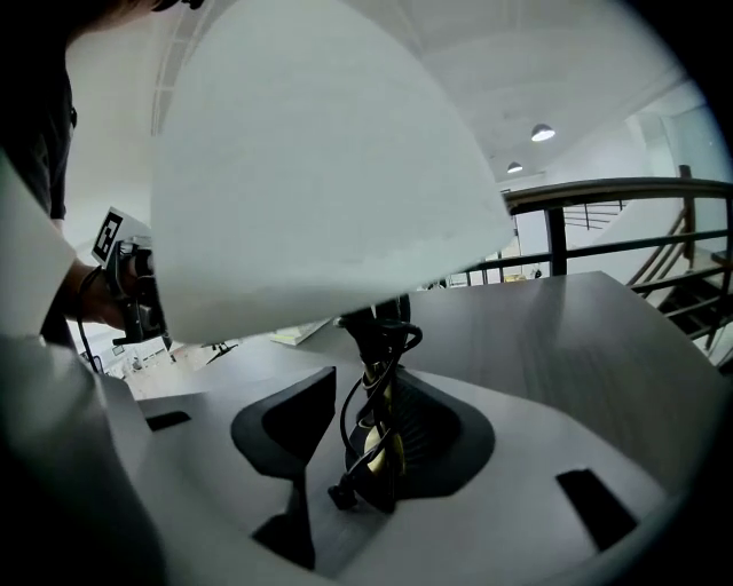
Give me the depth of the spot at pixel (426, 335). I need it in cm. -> 37.7
